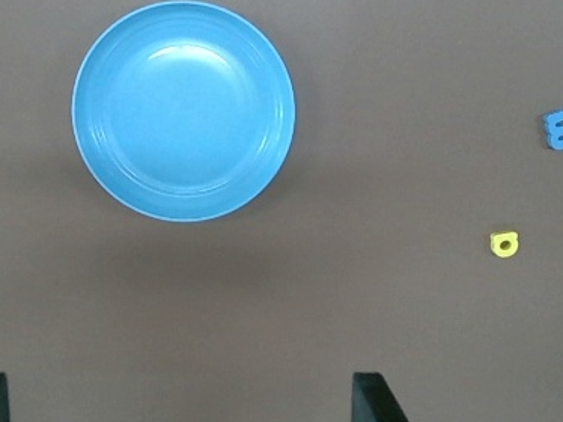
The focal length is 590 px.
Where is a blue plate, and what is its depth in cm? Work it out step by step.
Position in the image: (181, 91)
Opposite edges: (73, 111), (294, 111)
Size in the image = 294 − 73 = 221 px
True size ≈ 19.6 cm
Depth = focal length × true size ÷ size in the image = 590 × 19.6 ÷ 221 = 52.3 cm
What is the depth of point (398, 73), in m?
0.539
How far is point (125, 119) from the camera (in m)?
0.533
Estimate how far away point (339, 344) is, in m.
0.593
